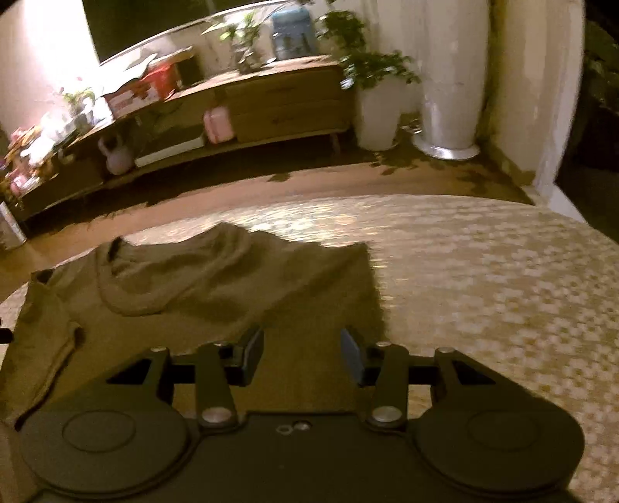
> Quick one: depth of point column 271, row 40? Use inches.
43.7in.
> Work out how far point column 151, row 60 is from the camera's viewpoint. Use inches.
38.2in.
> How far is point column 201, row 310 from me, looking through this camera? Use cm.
25.2cm.
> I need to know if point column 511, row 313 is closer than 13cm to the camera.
No.
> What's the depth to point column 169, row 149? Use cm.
127.9cm.
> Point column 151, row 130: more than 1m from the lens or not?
Yes.
